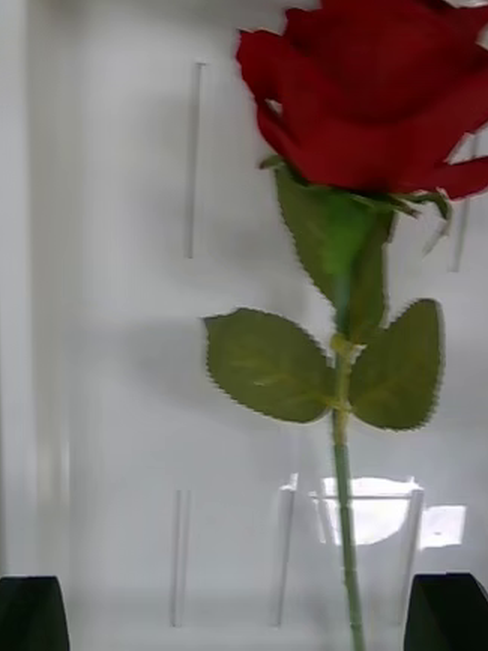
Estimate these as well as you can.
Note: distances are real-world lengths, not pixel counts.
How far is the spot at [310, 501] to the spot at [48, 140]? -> roughly 18.9 centimetres
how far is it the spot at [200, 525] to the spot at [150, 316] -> roughly 10.0 centimetres
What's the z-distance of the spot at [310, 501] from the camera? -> roughly 27.1 centimetres
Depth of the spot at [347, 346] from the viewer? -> roughly 20.5 centimetres
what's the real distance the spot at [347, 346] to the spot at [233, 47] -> roughly 11.8 centimetres
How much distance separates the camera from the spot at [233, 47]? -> roughly 21.5 centimetres
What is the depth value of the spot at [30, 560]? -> roughly 23.7 centimetres
